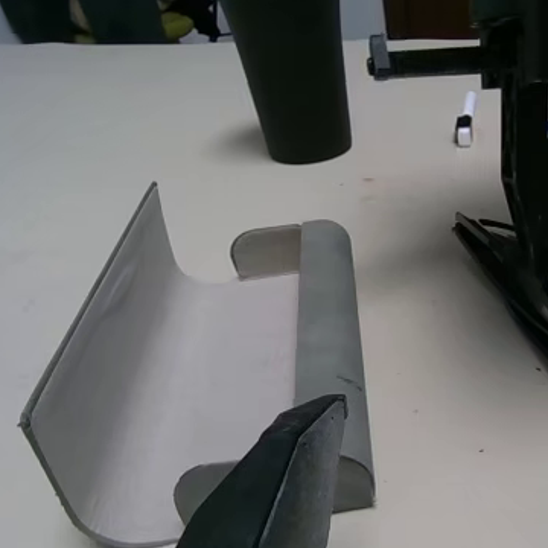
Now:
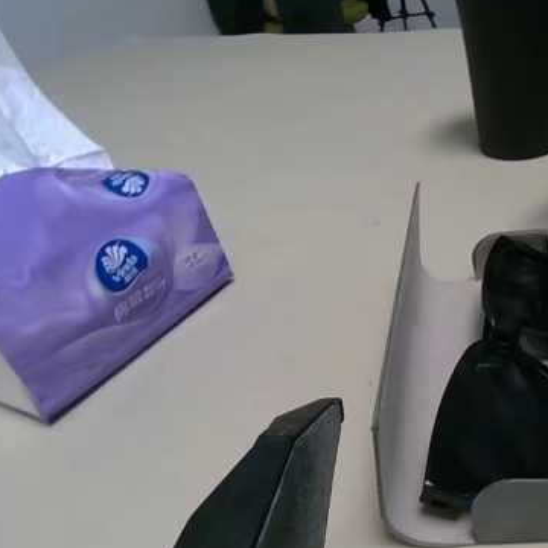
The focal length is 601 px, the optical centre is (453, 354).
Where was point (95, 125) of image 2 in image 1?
out of view
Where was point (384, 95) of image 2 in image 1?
[182, 104]
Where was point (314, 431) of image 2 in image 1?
on the gripper
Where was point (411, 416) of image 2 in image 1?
[145, 418]
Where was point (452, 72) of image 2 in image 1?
hidden
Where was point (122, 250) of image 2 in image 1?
out of view
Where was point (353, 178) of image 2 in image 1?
[132, 187]
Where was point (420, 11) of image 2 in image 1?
hidden
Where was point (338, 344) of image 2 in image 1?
hidden
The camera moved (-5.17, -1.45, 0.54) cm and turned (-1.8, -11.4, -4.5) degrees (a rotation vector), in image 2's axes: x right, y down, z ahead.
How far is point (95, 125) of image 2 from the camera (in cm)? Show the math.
In image 1: out of view, so can't triangulate
Depth by eye ≈ 61.6 cm
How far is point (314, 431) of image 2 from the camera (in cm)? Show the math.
In image 1: it moves with the camera, so can't triangulate
Depth by eye ≈ 10.6 cm
